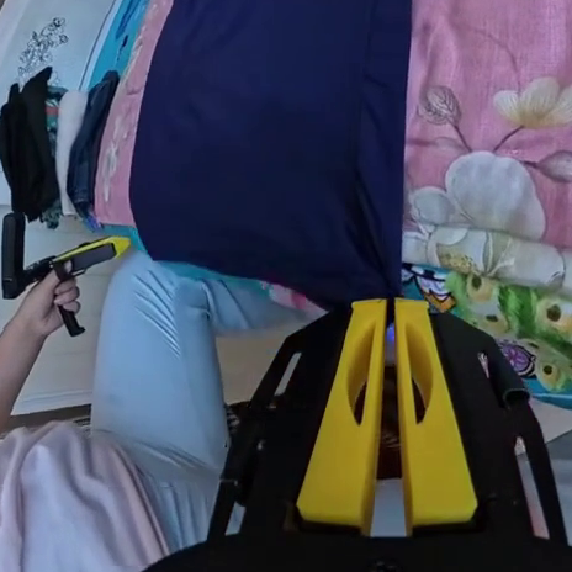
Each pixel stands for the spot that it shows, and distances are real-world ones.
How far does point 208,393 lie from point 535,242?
0.453 metres

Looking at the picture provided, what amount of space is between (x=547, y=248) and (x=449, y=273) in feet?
0.200

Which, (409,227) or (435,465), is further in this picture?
(409,227)

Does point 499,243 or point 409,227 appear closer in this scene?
point 499,243

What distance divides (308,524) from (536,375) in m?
0.211

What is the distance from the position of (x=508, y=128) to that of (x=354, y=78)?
10.4 centimetres

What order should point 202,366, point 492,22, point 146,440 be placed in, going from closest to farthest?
1. point 492,22
2. point 146,440
3. point 202,366

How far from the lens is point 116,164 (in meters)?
0.639

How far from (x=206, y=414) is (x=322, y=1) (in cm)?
47.0

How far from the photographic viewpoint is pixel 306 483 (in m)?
0.063

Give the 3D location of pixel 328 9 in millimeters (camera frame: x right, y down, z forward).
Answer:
(18, -202, 208)

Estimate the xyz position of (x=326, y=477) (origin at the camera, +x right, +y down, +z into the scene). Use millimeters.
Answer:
(6, 39, 64)

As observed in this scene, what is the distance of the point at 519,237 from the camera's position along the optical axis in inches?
5.50

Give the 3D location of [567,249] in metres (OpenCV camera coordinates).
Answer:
(0.126, -0.018, 0.121)

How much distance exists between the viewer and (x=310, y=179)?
0.228 meters

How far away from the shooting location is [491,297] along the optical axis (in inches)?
6.52

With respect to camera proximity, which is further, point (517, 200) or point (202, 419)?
point (202, 419)

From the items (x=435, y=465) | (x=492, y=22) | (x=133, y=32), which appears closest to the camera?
(x=435, y=465)

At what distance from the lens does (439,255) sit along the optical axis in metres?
0.176

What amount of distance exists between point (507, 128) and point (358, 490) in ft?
0.536

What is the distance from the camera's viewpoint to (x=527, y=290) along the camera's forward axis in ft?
0.481

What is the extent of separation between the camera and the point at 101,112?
77.7 centimetres

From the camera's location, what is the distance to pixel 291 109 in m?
0.236
